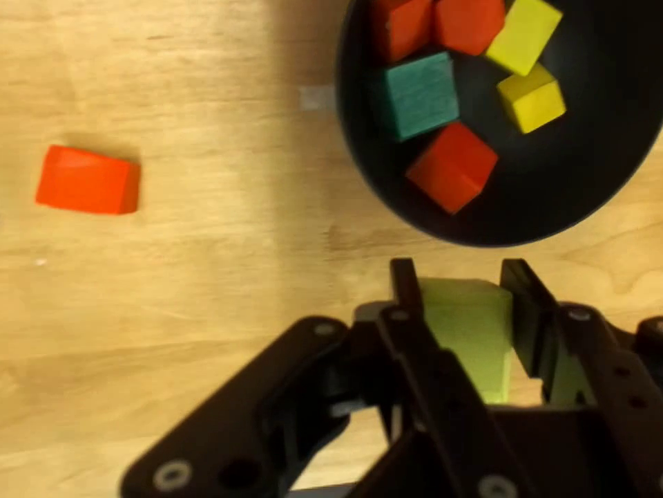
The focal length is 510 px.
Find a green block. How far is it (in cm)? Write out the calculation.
Pixel: (423, 97)
Edges: (382, 109), (454, 86)
Apparent size = √((454 − 382)² + (109 − 86)²) = 76 px
Real size ≈ 4.1 cm
Depth = focal length × real size ÷ apparent size = 510 × 4.1 ÷ 76 = 27.5 cm
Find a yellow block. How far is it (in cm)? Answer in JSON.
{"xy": [466, 332], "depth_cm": 15.0}
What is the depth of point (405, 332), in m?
0.118
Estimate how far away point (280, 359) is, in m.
0.107
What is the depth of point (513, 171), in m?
0.314
